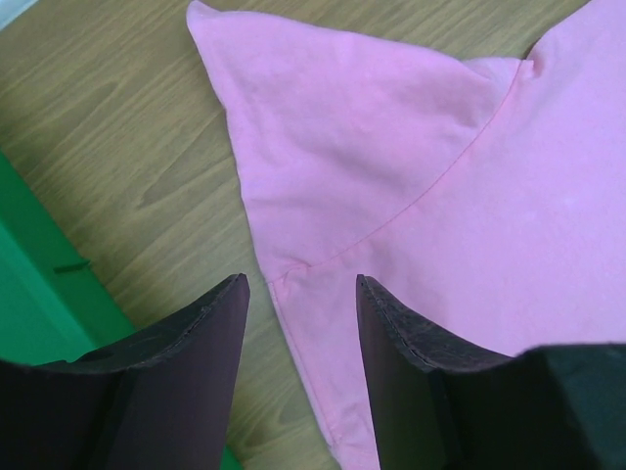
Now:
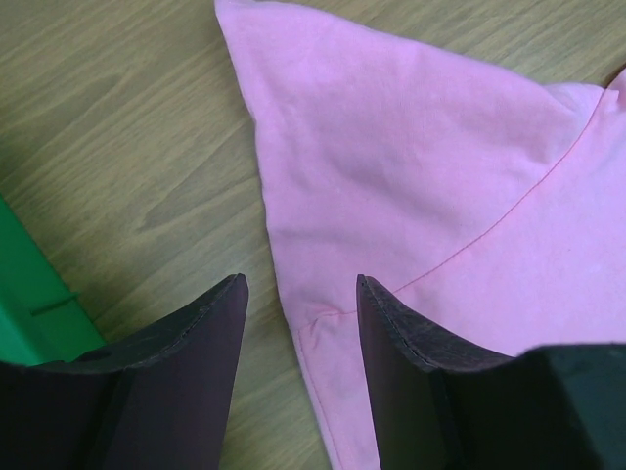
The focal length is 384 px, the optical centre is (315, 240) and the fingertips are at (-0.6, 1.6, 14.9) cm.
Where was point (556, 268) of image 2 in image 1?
[494, 218]
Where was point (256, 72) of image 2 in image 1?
[223, 69]
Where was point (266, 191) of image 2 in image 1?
[240, 167]
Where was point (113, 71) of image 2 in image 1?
[112, 79]
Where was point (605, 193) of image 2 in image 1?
[530, 149]
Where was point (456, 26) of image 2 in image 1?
[391, 19]
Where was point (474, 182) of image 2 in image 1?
[413, 147]
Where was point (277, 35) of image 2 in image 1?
[237, 37]
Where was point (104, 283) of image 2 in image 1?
[112, 253]
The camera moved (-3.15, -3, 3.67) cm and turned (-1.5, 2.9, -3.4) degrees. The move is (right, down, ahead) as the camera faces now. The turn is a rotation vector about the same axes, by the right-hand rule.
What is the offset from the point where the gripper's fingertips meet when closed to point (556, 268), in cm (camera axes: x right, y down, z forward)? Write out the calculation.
In image 1: (494, 218)
Lens distortion: small
With the camera's turn undone = (494, 218) rotated by (1.5, -2.9, 3.4) degrees = (472, 218)
Parallax in x = 472 - 556 = -84 px
Pixels from centre = 472 - 315 = 157 px
Depth = (focal length · move right - pixels from centre · move ahead) / parallax = (384 · (-3.15) - 157 · 3.67) / (-84) = (-1209.6 - 576.19) / (-84) = -1785.79 / (-84) = 21.3 cm
Right of the camera = (x - centre x) · depth / focal length = (556 - 315) · 21.3 / 384 = 13.4 cm
Down from the camera = (y - centre y) · depth / focal length = (268 - 240) · 21.3 / 384 = 1.6 cm
From the fingertips = (right, down, depth) - fingertips = (13.4, 1.6, 21.3) - (-0.6, 1.6, 14.9) = (14.0, 0.0, 6.4) cm
Between the fingers? no
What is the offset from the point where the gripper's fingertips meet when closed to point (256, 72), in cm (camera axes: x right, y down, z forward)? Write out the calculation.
In image 1: (223, 69)
Lens distortion: small
With the camera's turn undone = (223, 69) rotated by (1.5, -2.9, 3.4) degrees = (212, 49)
Parallax in x = 212 - 256 = -44 px
Pixels from centre = 212 - 315 = -103 px
Depth = (focal length · move right - pixels from centre · move ahead) / parallax = (384 · (-3.15) - (-103) · 3.67) / (-44) = (-1209.6 - (-378.01)) / (-44) = -831.59 / (-44) = 18.9 cm
Right of the camera = (x - centre x) · depth / focal length = (256 - 315) · 18.9 / 384 = -2.9 cm
Down from the camera = (y - centre y) · depth / focal length = (72 - 240) · 18.9 / 384 = -8.3 cm
From the fingertips = (right, down, depth) - fingertips = (-2.9, -8.3, 18.9) - (-0.6, 1.6, 14.9) = (-2.3, -9.9, 4.0) cm
Between the fingers? no
